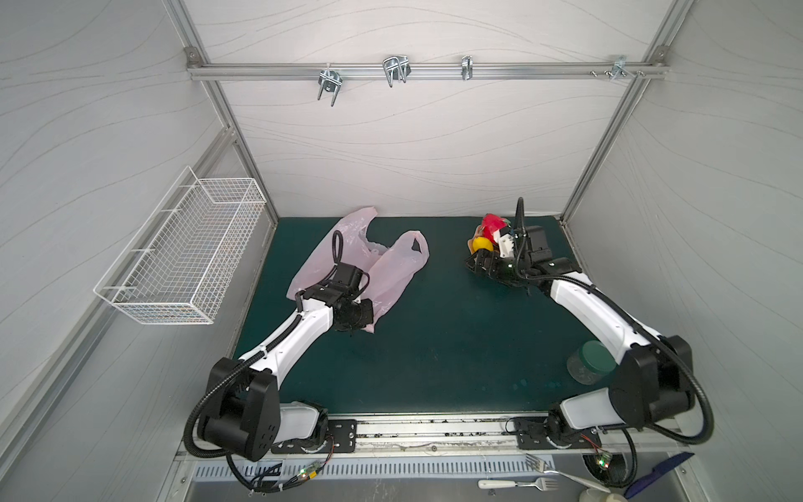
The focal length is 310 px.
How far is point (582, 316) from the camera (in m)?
0.540
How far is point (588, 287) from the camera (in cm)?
56.2
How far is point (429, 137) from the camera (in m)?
1.004
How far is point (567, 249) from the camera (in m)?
1.161
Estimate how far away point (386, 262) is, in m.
1.011
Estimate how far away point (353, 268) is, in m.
0.701
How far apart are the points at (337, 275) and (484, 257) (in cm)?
36.3
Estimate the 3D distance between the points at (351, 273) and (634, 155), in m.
0.900
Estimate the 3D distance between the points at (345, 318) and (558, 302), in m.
0.433
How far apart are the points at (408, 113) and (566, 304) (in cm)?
70.4
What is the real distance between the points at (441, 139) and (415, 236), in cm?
34.2
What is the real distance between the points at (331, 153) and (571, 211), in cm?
95.6
